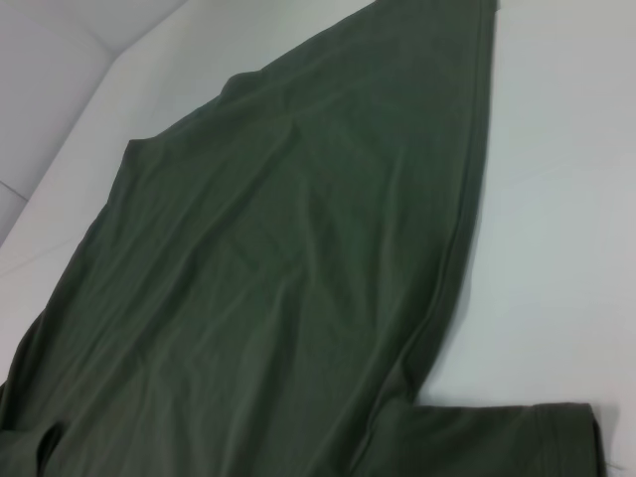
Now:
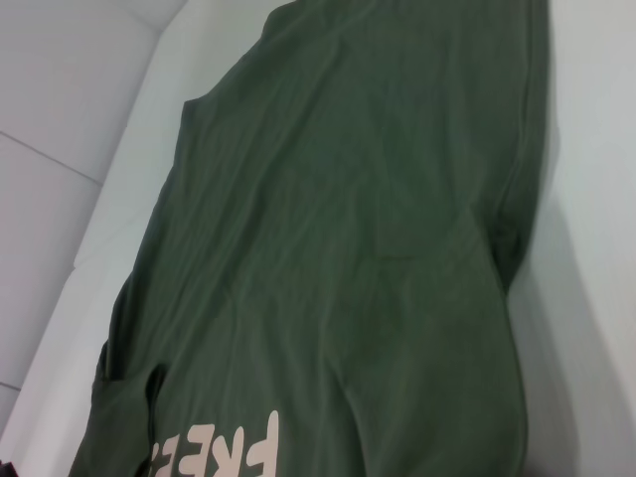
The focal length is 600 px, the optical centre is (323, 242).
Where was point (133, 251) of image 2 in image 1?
[49, 285]
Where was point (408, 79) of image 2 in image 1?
[352, 187]
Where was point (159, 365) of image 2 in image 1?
[57, 423]
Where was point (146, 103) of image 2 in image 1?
[89, 126]
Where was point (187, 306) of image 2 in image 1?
[96, 364]
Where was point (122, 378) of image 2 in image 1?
[15, 428]
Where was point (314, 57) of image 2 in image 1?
[267, 134]
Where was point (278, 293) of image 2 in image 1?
[194, 375]
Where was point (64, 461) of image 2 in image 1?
out of view
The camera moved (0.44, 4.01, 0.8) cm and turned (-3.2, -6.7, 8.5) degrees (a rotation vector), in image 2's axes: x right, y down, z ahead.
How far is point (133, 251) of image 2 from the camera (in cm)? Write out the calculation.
Match in image 1: (49, 285)
Lens distortion: small
Without the rotation = (49, 285) rotated by (3.2, 6.7, -8.5) degrees = (137, 283)
Shift in y = 283 − 251 = 32 px
Pixels from centre = 283 − 242 = 41 px
Depth = (focal length × move down − pixels from centre × move ahead) / shift = (600 × 4.01 − 41 × 0.8) / 32 = (2406 − 32.8) / 32 = 2373.2 / 32 = 74.2 cm
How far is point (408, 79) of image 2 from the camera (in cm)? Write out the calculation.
Match in image 1: (352, 187)
Lens distortion: small
Without the rotation = (352, 187) rotated by (3.2, 6.7, -8.5) degrees = (412, 143)
Shift in y = 143 − 79 = 64 px
Pixels from centre = 143 − 242 = -99 px
Depth = (focal length × move down − pixels from centre × move ahead) / shift = (600 × 4.01 − (-99) × 0.8) / 64 = (2406 − (-79.2)) / 64 = 2485.2 / 64 = 38.8 cm
